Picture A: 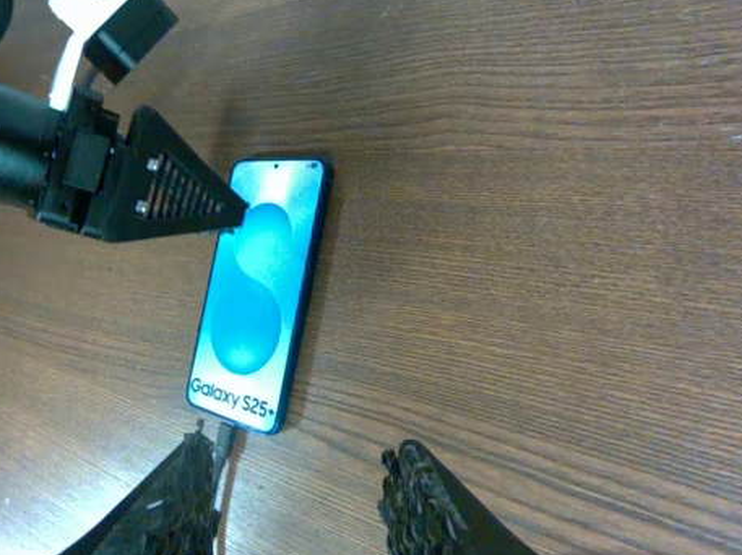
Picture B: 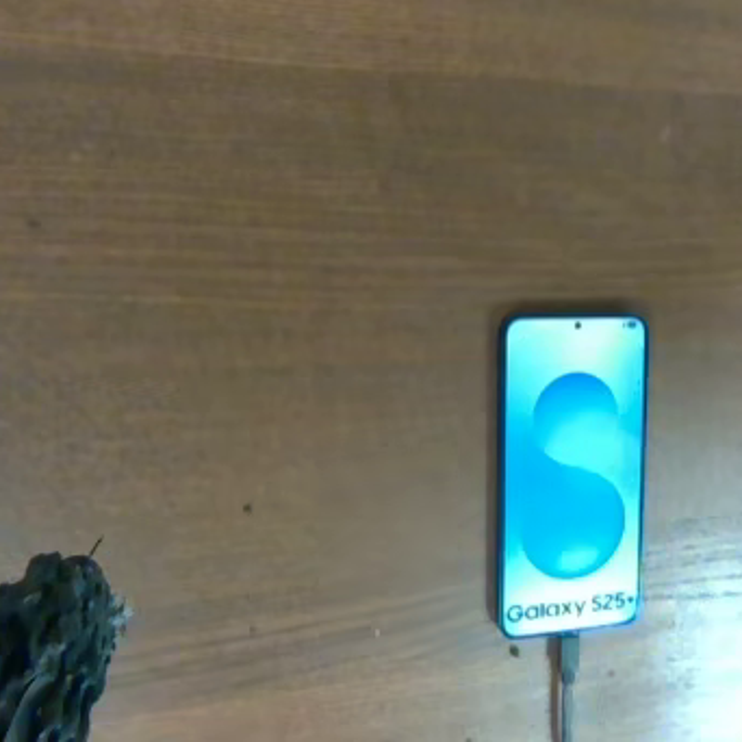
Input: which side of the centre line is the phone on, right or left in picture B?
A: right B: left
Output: A
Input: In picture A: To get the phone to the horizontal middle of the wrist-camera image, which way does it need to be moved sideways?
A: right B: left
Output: A
